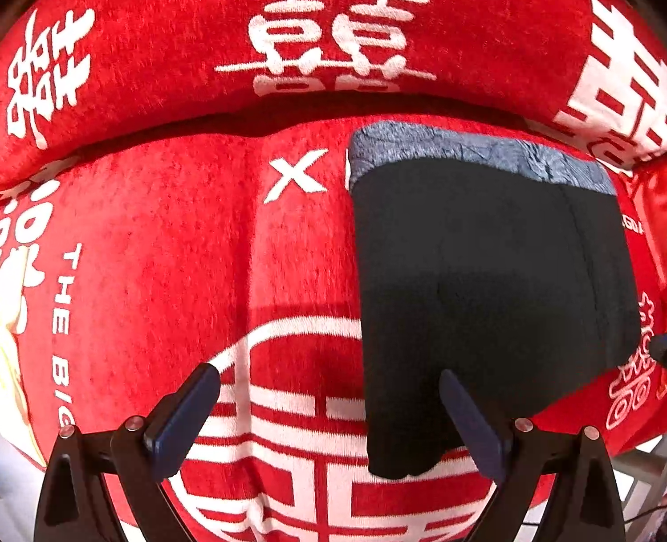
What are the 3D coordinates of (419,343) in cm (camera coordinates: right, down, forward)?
(4.0, 3.4, 12.1)

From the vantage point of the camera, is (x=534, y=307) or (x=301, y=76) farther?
(x=301, y=76)

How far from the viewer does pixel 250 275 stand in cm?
23.6

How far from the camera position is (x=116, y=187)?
228 mm

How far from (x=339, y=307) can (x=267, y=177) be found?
0.503 feet

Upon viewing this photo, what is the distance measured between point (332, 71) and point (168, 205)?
0.646ft

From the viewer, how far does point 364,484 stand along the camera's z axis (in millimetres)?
162

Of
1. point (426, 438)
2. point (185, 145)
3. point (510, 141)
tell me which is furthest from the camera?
point (185, 145)

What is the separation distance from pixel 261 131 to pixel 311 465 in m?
0.331

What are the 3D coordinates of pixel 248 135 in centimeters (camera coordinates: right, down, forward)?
(-9.6, -15.5, 27.6)

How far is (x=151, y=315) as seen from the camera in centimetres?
19.6

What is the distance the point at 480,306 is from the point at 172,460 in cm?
14.6

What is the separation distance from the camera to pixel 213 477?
0.167 m

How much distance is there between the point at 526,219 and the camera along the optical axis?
0.140 m

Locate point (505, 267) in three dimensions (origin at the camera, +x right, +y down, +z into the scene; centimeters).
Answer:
(9.3, -0.3, 12.8)

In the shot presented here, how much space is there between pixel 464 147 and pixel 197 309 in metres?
0.233

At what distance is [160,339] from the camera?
0.192 metres

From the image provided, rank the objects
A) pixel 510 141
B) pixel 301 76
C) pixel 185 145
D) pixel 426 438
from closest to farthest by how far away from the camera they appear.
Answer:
pixel 426 438, pixel 510 141, pixel 301 76, pixel 185 145

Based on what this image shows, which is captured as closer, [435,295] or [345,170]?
[435,295]

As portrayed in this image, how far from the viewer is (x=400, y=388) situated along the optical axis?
119 mm

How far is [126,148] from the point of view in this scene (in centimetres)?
24.3

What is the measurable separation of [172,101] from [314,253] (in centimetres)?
21.0

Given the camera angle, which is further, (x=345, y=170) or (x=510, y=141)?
(x=345, y=170)
